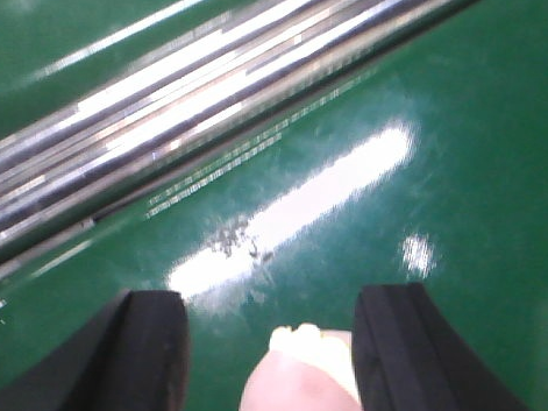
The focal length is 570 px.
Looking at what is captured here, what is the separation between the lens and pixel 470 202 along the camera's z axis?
0.284m

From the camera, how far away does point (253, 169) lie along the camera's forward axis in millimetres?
313

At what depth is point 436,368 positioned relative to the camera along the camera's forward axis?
85mm

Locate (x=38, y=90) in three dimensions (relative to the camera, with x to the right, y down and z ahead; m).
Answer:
(-0.150, -0.074, 0.366)

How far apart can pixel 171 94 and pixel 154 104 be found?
0.012 metres

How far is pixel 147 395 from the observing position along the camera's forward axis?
8.4 centimetres

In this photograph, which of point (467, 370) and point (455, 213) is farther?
point (455, 213)

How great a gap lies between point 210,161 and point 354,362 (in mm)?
226

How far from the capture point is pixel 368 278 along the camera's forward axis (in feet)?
0.897

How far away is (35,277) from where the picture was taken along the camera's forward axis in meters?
0.305

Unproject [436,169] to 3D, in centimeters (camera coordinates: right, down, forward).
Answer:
(8.3, -1.8, 29.4)

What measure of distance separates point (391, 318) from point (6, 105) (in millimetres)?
336

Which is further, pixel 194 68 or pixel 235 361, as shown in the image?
pixel 194 68

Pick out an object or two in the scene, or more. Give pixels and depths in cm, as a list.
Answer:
- shiny metal rail [237, 86]: 34.5 cm

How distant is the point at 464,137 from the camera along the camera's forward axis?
0.988 ft

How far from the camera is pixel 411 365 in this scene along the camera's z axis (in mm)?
86

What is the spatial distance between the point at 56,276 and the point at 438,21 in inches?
10.41

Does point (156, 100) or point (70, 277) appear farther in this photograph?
point (156, 100)
